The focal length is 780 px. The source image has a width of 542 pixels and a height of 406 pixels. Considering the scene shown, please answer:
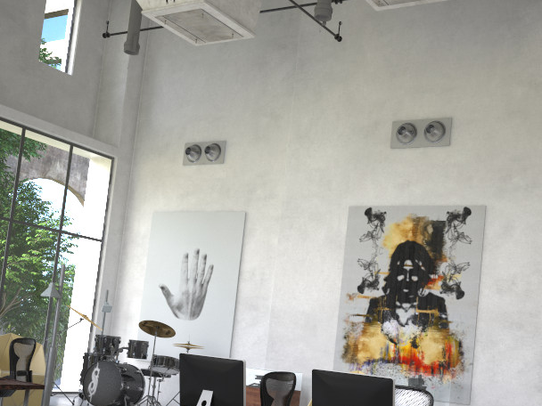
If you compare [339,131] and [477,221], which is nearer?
[477,221]

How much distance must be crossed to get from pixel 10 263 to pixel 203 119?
64.0 feet

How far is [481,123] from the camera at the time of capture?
12165mm

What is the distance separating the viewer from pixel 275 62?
15.3 metres

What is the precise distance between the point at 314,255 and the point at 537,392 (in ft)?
14.2

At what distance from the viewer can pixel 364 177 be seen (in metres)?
13.1

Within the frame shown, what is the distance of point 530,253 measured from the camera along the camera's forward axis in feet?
37.1

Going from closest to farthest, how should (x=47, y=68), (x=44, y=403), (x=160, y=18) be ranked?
(x=44, y=403), (x=160, y=18), (x=47, y=68)

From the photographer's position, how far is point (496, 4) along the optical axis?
12.5 meters

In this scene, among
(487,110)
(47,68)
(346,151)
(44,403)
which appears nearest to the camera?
(44,403)

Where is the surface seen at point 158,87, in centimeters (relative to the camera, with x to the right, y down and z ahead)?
(-236, -241, 1685)

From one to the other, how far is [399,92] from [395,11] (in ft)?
4.76

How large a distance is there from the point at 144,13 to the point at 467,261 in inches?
233

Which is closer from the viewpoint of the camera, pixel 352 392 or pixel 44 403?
pixel 352 392

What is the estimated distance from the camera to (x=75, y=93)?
654 inches

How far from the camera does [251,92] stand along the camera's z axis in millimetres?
15420

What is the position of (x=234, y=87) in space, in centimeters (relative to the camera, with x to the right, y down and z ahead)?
(-72, -225, 1569)

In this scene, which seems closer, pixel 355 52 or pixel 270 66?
pixel 355 52

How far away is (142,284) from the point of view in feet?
52.4

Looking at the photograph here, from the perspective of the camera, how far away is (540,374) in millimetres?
10845

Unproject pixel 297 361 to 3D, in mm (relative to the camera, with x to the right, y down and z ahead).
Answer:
(445, 2694, 13077)

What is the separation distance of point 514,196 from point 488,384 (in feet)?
9.27

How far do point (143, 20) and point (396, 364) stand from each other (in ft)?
31.0
